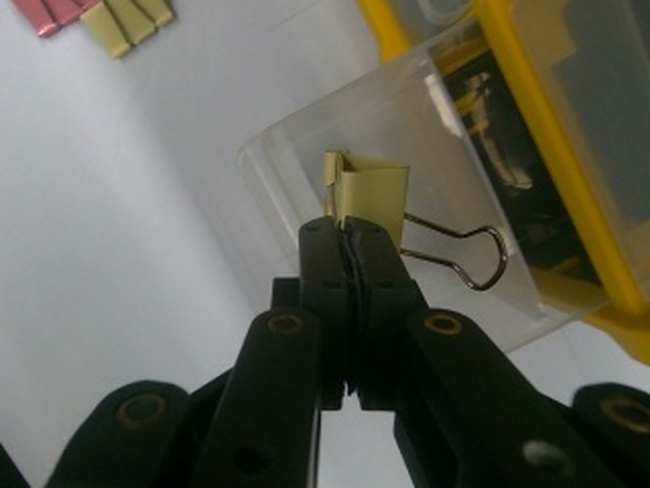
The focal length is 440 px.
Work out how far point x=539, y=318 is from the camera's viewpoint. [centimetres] about 18.0 cm
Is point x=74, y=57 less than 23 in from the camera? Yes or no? yes
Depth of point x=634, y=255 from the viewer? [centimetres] about 15.6 cm
